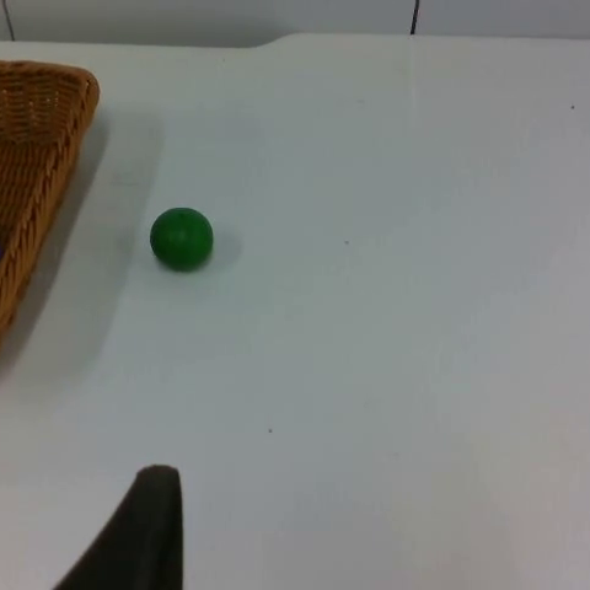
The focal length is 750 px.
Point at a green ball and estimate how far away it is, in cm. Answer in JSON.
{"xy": [181, 236], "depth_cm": 51.1}
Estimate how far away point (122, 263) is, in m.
0.544
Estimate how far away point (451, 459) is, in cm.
42.9
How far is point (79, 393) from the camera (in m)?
0.469
